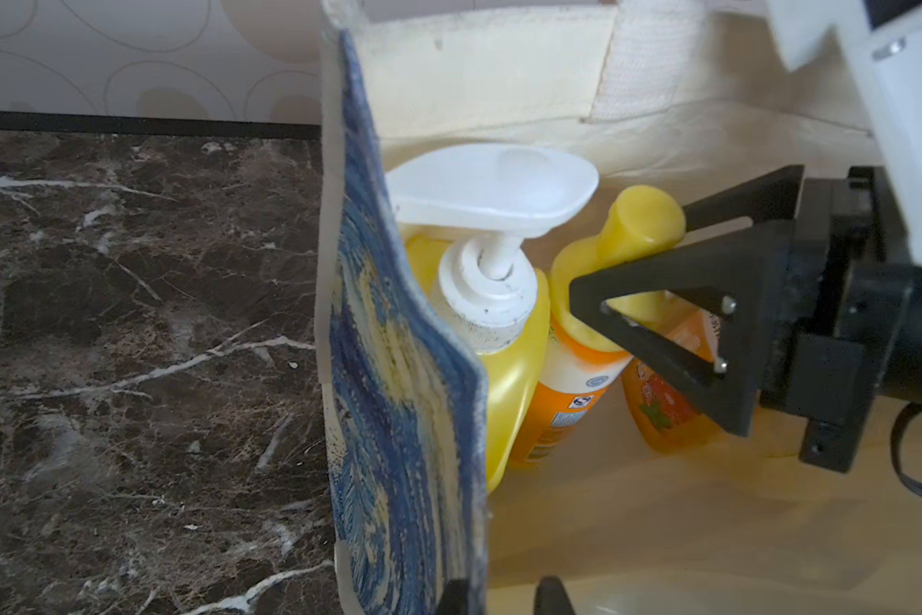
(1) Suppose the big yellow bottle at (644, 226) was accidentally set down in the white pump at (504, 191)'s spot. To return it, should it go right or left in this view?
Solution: right
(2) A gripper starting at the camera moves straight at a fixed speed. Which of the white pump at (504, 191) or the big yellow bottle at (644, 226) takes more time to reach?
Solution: the big yellow bottle
